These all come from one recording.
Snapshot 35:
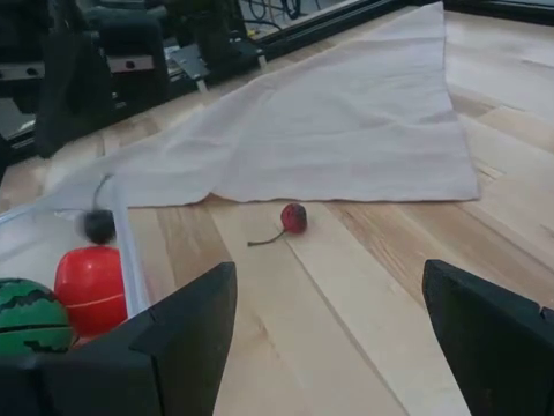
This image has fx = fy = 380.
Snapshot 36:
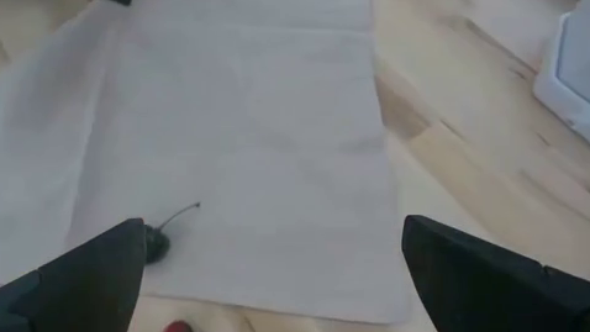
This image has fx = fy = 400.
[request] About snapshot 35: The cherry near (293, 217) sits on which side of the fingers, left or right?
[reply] Left.
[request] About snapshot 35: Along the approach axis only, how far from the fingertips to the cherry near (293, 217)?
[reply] 17.5 cm.
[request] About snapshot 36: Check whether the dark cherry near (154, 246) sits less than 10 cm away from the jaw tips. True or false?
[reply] False.
